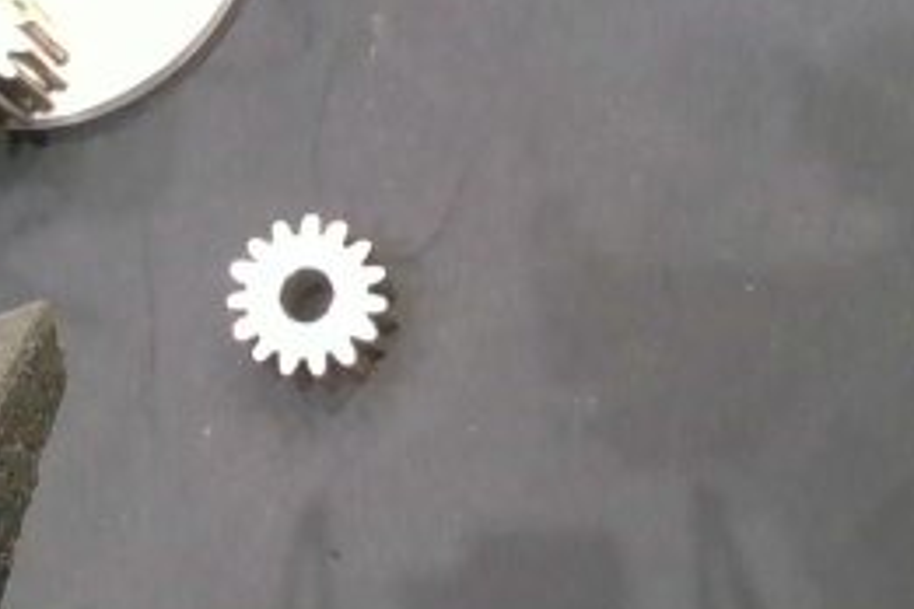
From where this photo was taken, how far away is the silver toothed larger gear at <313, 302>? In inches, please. 12
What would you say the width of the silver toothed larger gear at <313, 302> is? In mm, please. 38
